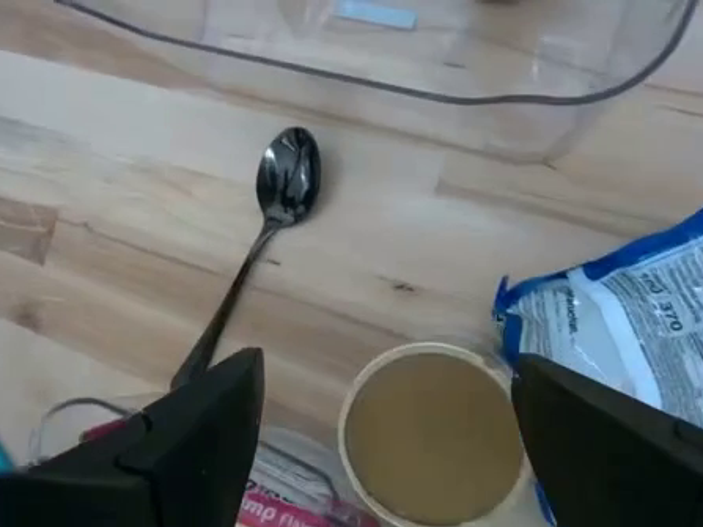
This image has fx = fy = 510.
Which of the tan-lidded round cup seen at (439, 348) or the dark spoon seen at (288, 180) sits with a smaller gap to the image's upper border?
Answer: the dark spoon
If you slide a sheet of paper up over the printed photo from its bottom edge, which of the dark spoon seen at (288, 180) or the tan-lidded round cup seen at (439, 348) gets hidden first?
Answer: the tan-lidded round cup
In 'from the camera, the tan-lidded round cup seen at (439, 348) is on the ___ of the dark spoon seen at (288, 180)', which option is correct, left or right?
Answer: right
If a sonar at the camera pinged, whose echo would come back last, the dark spoon seen at (288, 180) or the tan-lidded round cup seen at (439, 348)?
Answer: the dark spoon
If you set aside whichever of the dark spoon seen at (288, 180) and the tan-lidded round cup seen at (439, 348) is farther from the camera, is the tan-lidded round cup seen at (439, 348) what remains?
Answer: yes
